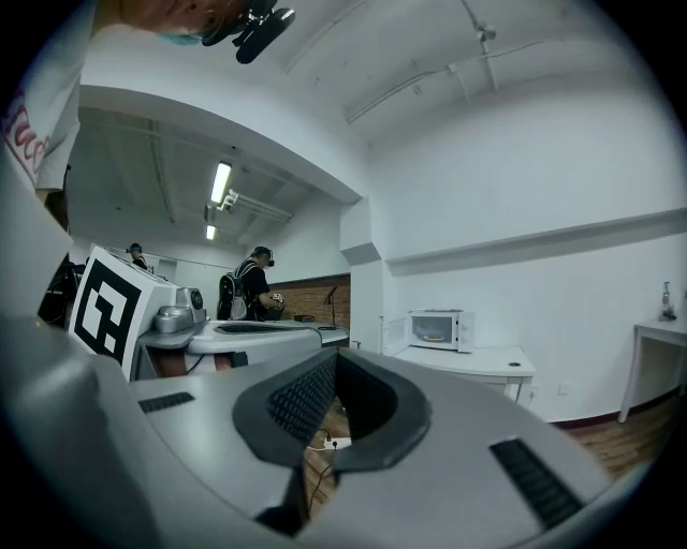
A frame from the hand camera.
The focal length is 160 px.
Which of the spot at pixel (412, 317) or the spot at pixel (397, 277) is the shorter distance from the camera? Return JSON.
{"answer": "spot at pixel (412, 317)"}
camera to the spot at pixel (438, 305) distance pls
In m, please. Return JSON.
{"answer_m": 1.26}
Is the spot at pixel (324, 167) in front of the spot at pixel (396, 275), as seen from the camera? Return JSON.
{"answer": true}
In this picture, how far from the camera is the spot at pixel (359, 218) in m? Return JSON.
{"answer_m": 1.59}
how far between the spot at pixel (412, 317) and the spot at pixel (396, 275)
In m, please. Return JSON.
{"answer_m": 0.56}
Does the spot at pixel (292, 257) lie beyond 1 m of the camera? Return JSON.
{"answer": true}
